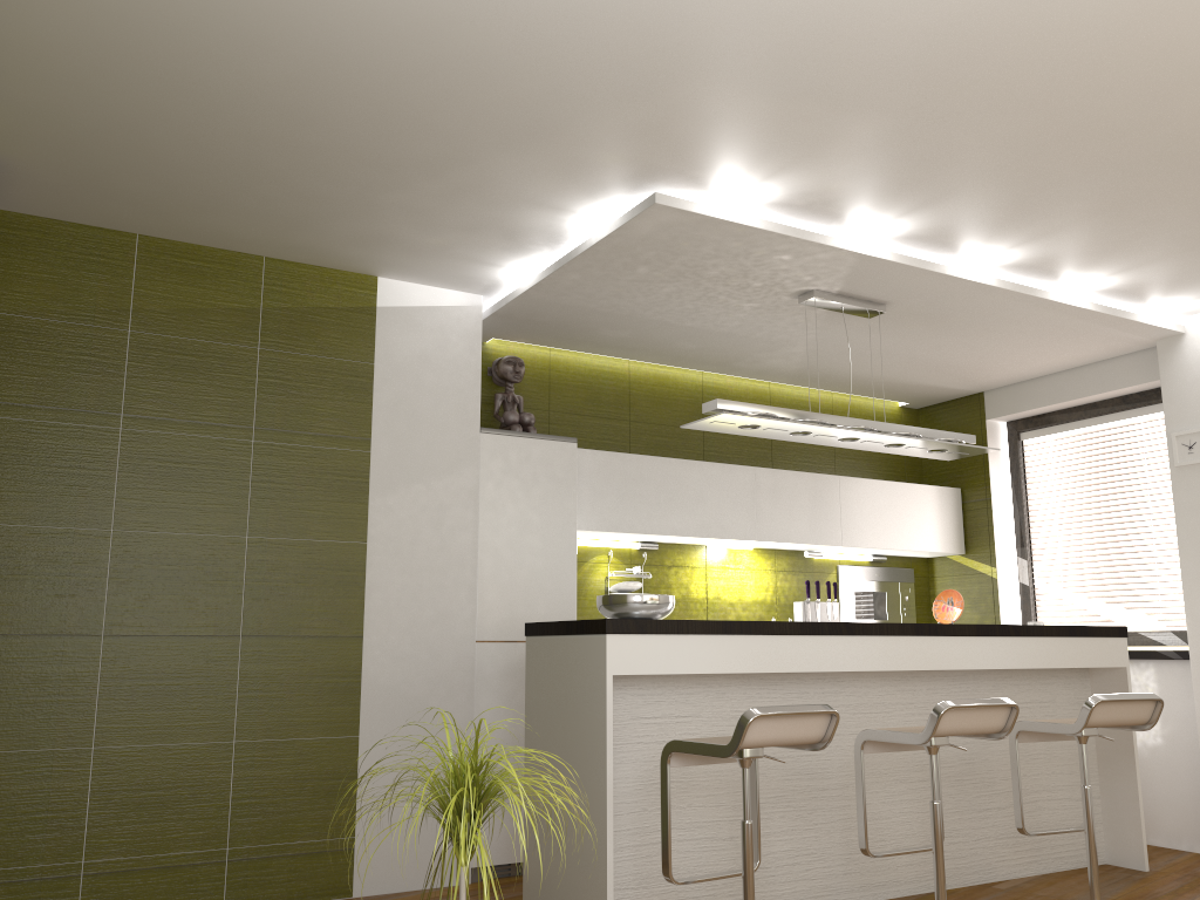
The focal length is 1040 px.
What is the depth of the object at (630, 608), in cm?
411.7
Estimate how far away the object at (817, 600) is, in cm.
630.3
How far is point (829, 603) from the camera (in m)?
6.34
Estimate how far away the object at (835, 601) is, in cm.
637.3
